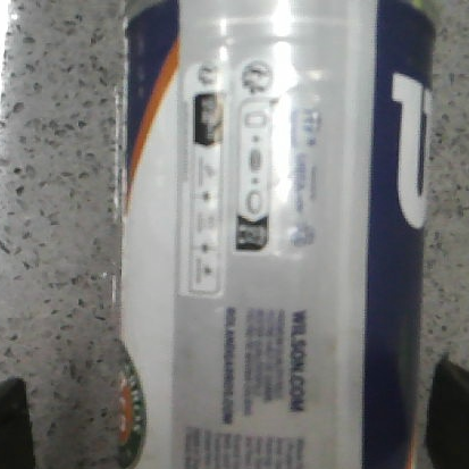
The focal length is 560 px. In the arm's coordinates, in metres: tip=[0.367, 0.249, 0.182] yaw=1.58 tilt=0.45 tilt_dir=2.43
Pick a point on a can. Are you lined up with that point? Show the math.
Can: pixel (277, 139)
Spot straight below the gripper: (234, 412)
Offset right in the image ≈ -0.004 m
Offset up in the image ≈ 0.050 m
Image right, in the arm's axes = (cos(yaw), sin(yaw)) = (cos(1.58), sin(1.58)) = (-0.009, 1.000)
Image up, in the arm's axes = (-sin(yaw), cos(yaw)) = (-1.000, -0.009)
Move = offset right × image right + offset up × image up = -0.004 × (-0.009, 1.000) + 0.050 × (-1.000, -0.009) = (-0.050, -0.004) m
Target = tip + move = (0.367, 0.249) + (-0.050, -0.004) = (0.317, 0.245) m
Distance to move = √((-0.050)² + (-0.004)²) = 0.050 m
Lined up (within 0.02 m)? 0.050 ≥ 0.02, so no
